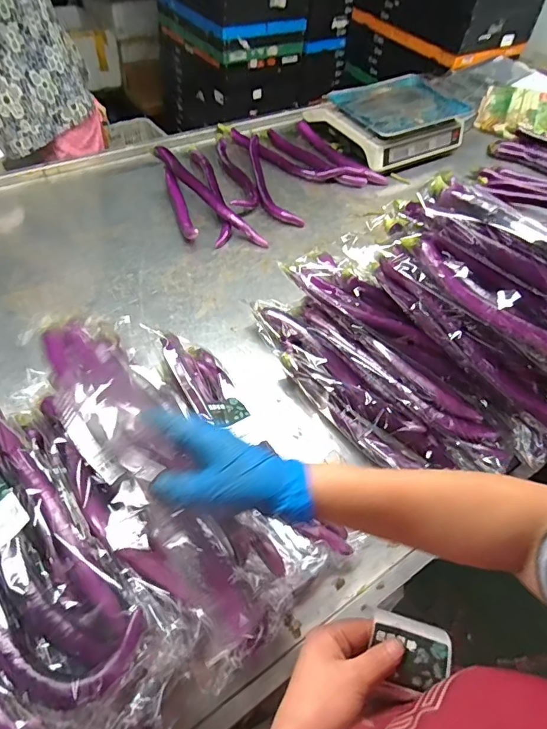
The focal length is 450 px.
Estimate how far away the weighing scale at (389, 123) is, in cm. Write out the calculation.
Edge pixels: (304, 118), (473, 110)
Real size ≈ 46.1 cm
Size in the image = √((473 - 304)² + (118 - 110)²) = 169 px
Depth = focal length × real size / size in the image = 450 × 46.1 / 169 = 122.8 cm
